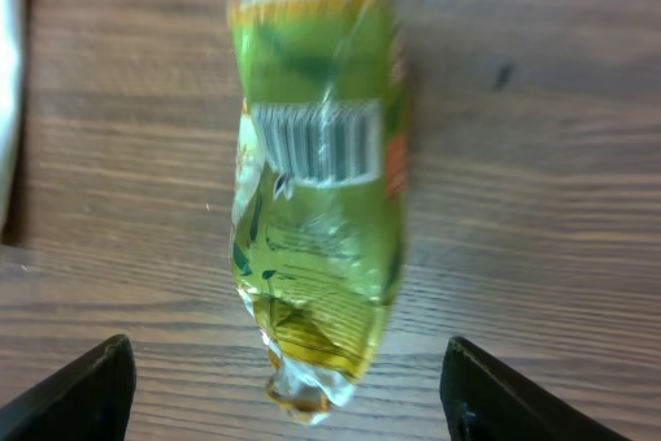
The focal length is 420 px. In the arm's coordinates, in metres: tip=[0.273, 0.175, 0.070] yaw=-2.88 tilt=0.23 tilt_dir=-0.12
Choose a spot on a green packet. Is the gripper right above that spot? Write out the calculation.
Green packet: at (317, 253)
Where the gripper would land: (308, 289)
Offset right in the image ≈ 0.003 m
Offset up in the image ≈ 0.012 m
Image right, in the arm's axes = (cos(yaw), sin(yaw)) = (cos(-2.88), sin(-2.88)) = (-0.966, -0.259)
Image up, in the arm's axes = (-sin(yaw), cos(yaw)) = (0.259, -0.966)
Move = offset right × image right + offset up × image up = 0.003 × (-0.966, -0.259) + 0.012 × (0.259, -0.966) = (0.000, -0.012) m
Target = tip + move = (0.273, 0.175) + (0.000, -0.012) = (0.273, 0.163) m
Length of the move = √(0.000² + (-0.012)²) = 0.012 m
Lined up (within 0.02 m)? 0.012 < 0.02, so yes
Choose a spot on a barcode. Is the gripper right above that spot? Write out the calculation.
Barcode: at (322, 137)
Where the gripper would land: (308, 289)
Offset right in the image ≈ 0.002 m
Offset up in the image ≈ 0.044 m
Image right, in the arm's axes = (cos(yaw), sin(yaw)) = (cos(-2.88), sin(-2.88)) = (-0.966, -0.259)
Image up, in the arm's axes = (-sin(yaw), cos(yaw)) = (0.259, -0.966)
Move = offset right × image right + offset up × image up = 0.002 × (-0.966, -0.259) + 0.044 × (0.259, -0.966) = (0.009, -0.043) m
Target = tip + move = (0.273, 0.175) + (0.009, -0.043) = (0.282, 0.132) m
Length of the move = √(0.009² + (-0.043)²) = 0.044 m
Lined up (within 0.02 m)? 0.044 ≥ 0.02, so no
